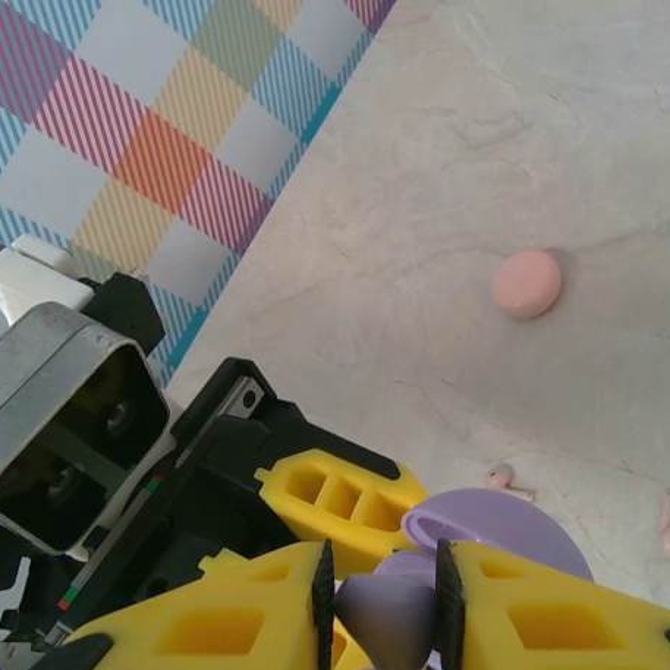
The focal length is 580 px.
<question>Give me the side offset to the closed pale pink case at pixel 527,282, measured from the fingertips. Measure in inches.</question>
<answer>right: 3.9</answer>
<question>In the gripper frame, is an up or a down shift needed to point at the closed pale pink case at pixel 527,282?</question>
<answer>down</answer>
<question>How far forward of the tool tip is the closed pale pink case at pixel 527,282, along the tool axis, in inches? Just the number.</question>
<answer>11.9</answer>
